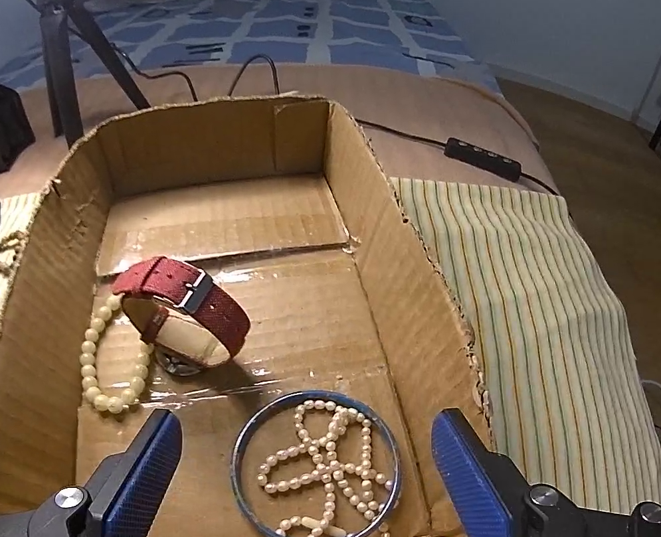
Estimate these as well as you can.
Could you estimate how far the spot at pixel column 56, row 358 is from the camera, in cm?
15.6 centimetres
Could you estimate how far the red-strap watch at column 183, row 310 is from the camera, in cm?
14.5 centimetres
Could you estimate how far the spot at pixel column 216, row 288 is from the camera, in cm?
15.7 centimetres
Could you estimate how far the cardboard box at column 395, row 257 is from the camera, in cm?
18.7 centimetres
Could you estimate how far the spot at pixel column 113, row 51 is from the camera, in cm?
29.6 centimetres
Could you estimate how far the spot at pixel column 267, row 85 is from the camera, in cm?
41.0 centimetres
